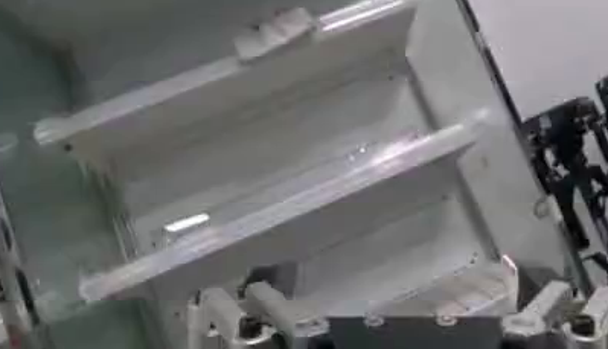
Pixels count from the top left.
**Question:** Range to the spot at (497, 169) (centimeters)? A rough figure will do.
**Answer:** The z-distance from the camera to the spot at (497, 169) is 113 cm.

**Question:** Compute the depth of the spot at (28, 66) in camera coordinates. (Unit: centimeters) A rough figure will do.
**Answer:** The camera is separated from the spot at (28, 66) by 128 cm.

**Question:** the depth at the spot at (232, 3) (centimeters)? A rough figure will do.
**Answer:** From where the picture was taken, the spot at (232, 3) is about 155 cm away.

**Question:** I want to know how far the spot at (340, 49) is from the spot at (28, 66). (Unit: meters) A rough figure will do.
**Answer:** Going straight from the spot at (340, 49) to the spot at (28, 66) covers 0.75 m.

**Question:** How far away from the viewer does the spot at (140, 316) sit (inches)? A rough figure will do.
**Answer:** The z-distance from the camera to the spot at (140, 316) is 54 in.

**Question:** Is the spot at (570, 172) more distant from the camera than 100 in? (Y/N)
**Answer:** N

